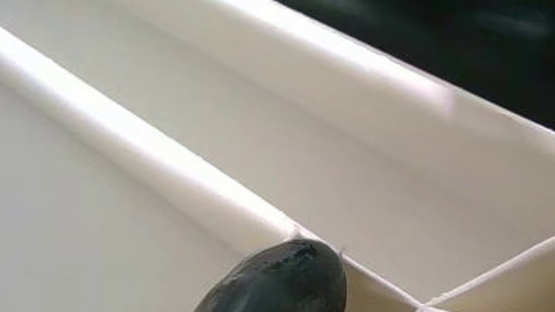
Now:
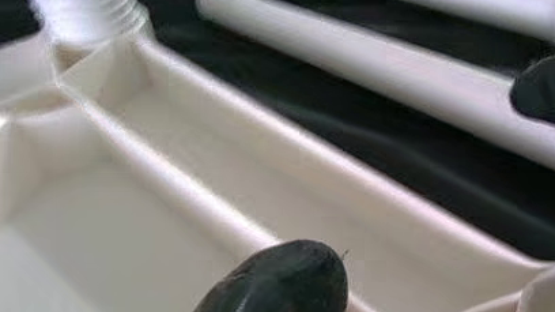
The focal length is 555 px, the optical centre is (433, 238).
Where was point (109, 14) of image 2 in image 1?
out of view
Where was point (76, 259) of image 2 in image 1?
out of view
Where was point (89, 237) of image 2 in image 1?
out of view
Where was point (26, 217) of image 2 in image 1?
out of view
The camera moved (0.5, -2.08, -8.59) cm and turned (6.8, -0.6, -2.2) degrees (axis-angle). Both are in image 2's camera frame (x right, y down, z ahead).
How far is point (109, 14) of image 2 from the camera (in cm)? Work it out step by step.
In image 1: out of view, so can't triangulate
Depth by eye ≈ 28.7 cm
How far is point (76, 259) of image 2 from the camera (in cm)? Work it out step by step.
In image 1: out of view, so can't triangulate
Depth by eye ≈ 22.7 cm
